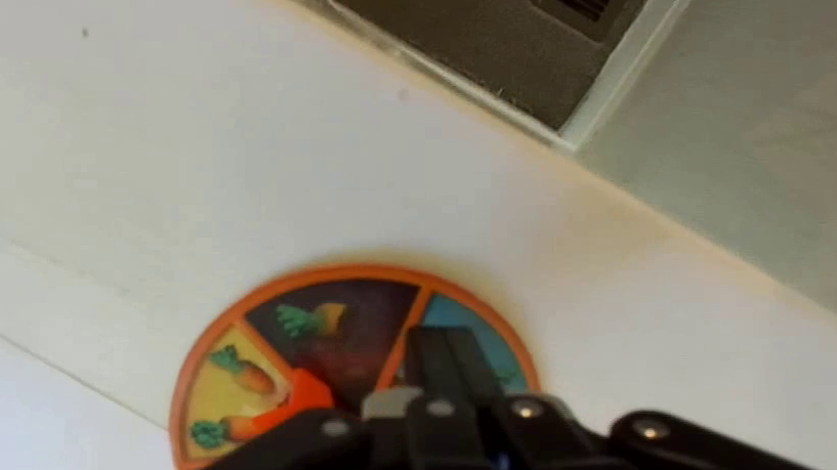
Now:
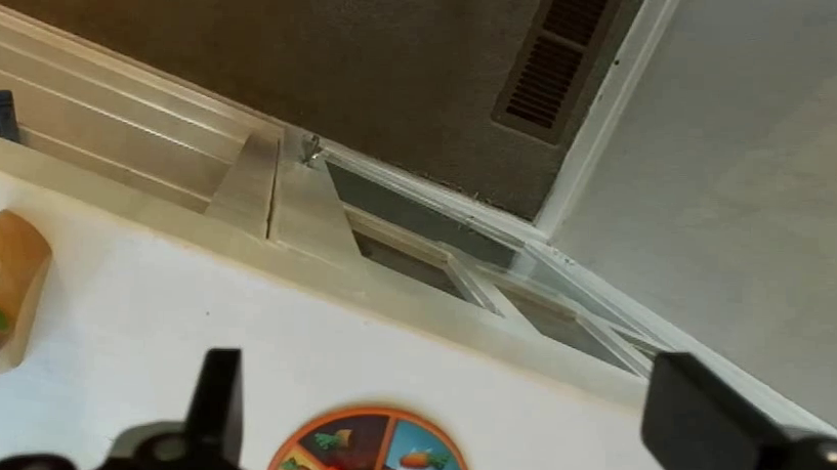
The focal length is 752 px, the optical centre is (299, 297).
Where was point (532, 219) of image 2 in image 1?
[558, 128]
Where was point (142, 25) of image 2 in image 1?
out of view
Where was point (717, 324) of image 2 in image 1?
[782, 259]
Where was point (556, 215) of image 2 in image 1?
[590, 123]
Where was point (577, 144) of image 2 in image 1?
[625, 44]
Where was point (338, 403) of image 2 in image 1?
[327, 252]
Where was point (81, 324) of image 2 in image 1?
out of view
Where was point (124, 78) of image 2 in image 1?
out of view
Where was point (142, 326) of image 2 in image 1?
out of view
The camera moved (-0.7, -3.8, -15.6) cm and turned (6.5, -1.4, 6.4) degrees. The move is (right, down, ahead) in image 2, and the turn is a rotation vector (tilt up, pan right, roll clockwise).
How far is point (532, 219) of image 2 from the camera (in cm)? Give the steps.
Same point in image 1: (558, 128)
Lens distortion: small
Without the rotation = (558, 128) rotated by (-6.5, 1.4, -6.4) degrees = (557, 186)
Disparity in y = 186 - 219 = -33 px
Pixels from centre = 186 - 297 = -111 px
Depth = (focal length * move down - pixels from centre * move ahead) / disparity = (752 * (-3.8) - (-111) * (-15.6)) / (-33) = (-2857.6 - 1731.6) / (-33) = -4589.2 / (-33) = 139.1 cm
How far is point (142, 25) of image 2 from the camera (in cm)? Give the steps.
Same point in image 1: out of view, so can't triangulate
Depth ~ 127.1 cm
